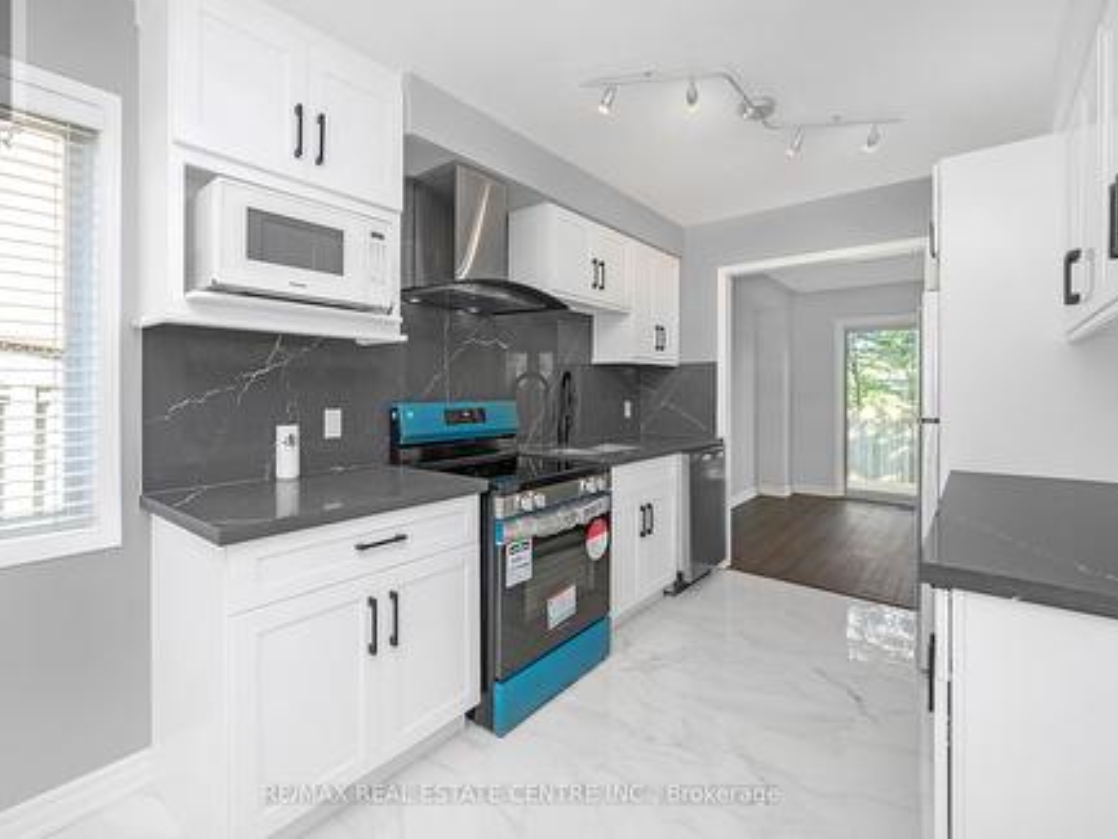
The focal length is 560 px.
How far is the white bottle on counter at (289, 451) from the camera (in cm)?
203.9
